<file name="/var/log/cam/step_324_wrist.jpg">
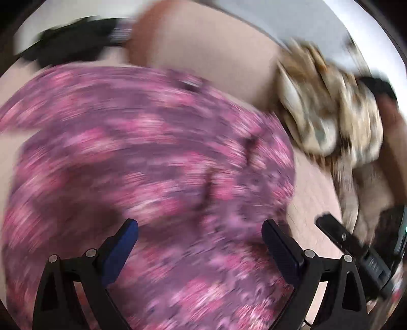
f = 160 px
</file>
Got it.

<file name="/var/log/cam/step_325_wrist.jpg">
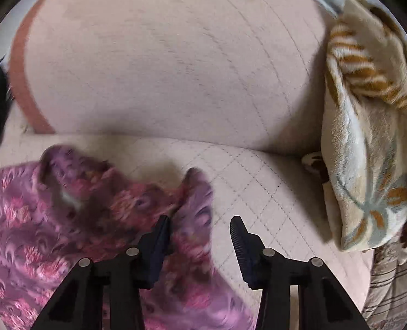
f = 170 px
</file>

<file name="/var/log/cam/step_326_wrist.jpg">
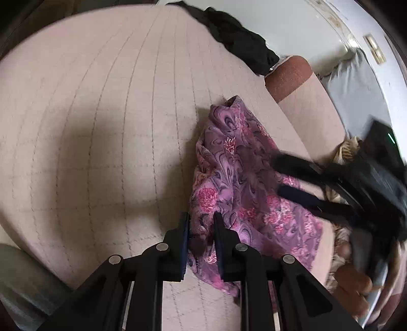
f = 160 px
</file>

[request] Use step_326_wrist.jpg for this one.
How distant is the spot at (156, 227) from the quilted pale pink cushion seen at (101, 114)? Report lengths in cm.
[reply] 12.6
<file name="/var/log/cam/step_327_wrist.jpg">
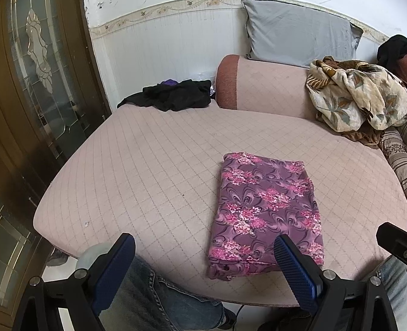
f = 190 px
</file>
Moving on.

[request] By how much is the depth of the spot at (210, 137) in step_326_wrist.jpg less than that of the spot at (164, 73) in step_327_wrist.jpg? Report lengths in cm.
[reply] 93.6
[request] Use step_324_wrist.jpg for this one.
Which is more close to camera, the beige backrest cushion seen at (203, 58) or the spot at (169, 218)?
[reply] spot at (169, 218)
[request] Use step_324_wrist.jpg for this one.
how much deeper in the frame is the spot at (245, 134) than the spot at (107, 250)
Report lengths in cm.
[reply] 22.1
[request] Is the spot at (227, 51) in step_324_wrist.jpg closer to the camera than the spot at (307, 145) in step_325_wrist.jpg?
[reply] No
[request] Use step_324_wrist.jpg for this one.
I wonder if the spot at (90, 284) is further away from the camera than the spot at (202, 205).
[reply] No
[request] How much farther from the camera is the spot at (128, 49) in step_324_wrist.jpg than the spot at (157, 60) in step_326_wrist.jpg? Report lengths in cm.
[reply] 6.7
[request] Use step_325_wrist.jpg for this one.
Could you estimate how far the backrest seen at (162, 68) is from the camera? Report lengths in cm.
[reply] 12.5
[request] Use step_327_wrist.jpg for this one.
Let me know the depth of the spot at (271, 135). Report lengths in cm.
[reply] 63.0
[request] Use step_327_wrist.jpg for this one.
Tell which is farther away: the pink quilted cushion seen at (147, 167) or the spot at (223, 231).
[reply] pink quilted cushion seen at (147, 167)
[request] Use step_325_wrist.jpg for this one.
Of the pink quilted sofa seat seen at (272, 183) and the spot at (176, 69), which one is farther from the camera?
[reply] pink quilted sofa seat seen at (272, 183)
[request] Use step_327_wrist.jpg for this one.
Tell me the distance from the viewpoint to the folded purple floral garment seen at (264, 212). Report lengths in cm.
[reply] 33.4
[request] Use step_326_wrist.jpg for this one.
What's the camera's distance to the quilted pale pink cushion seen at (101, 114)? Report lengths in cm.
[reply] 13.2
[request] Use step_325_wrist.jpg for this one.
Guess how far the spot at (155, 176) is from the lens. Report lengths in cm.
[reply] 17.9
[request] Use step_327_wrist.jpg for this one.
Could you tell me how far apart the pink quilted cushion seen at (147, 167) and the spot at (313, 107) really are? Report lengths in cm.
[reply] 74.1
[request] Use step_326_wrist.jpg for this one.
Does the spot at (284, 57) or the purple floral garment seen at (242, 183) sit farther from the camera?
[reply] spot at (284, 57)
